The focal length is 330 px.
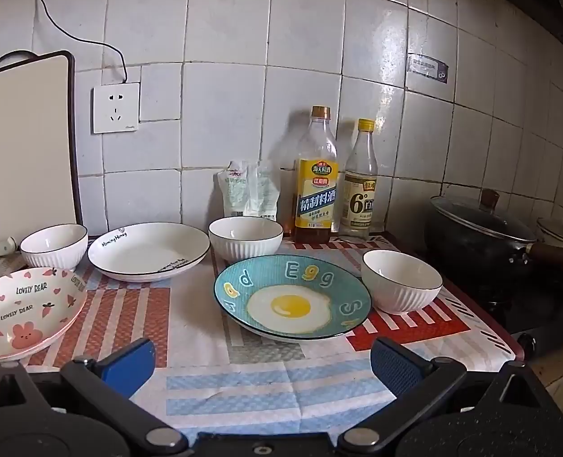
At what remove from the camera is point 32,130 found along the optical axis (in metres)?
0.47

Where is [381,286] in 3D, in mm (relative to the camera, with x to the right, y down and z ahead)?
(126, 70, 402)

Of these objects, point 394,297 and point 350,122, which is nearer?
point 394,297

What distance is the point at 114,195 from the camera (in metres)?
0.58

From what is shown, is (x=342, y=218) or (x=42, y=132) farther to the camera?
(x=342, y=218)

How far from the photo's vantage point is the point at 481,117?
72.5 centimetres

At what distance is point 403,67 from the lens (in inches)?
25.00

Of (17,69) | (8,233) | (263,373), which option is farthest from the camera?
(8,233)

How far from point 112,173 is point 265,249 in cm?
33.4

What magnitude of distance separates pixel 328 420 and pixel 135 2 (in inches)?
27.50

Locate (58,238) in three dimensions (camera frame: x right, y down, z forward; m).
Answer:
(-0.379, 0.007, 0.478)

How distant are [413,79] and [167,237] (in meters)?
0.61

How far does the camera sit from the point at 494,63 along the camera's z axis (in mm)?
680

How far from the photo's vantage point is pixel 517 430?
47mm

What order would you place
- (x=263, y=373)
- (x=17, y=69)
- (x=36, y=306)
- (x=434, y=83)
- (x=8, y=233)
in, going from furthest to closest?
(x=434, y=83) > (x=8, y=233) > (x=17, y=69) > (x=36, y=306) > (x=263, y=373)

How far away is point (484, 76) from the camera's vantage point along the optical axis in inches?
26.97

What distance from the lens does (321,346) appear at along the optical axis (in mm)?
359

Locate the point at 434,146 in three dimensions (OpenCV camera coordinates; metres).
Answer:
(0.364, -0.201, 0.722)

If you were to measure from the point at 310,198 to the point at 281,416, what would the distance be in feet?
1.37

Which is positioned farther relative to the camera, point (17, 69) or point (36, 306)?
point (17, 69)

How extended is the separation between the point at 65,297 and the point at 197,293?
7.38 inches

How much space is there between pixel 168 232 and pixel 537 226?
0.98 metres

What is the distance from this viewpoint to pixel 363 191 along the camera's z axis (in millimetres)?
634
